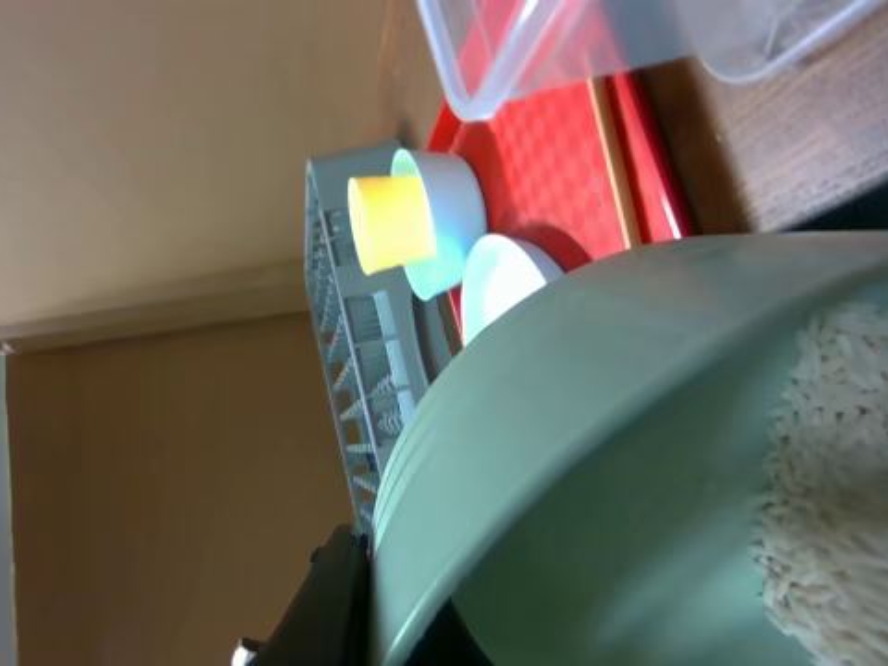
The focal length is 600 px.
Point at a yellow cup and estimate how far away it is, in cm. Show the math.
Location: (387, 197)
Endpoints: (382, 176), (399, 265)
Apparent size = √((399 - 382)² + (265 - 176)²) = 91 px
Real size ≈ 7.0 cm
Depth = focal length · real size / apparent size = 600 · 7.0 / 91 = 46.2 cm
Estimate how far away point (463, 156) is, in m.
0.47
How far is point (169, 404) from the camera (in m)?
1.14
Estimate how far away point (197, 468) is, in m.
1.12
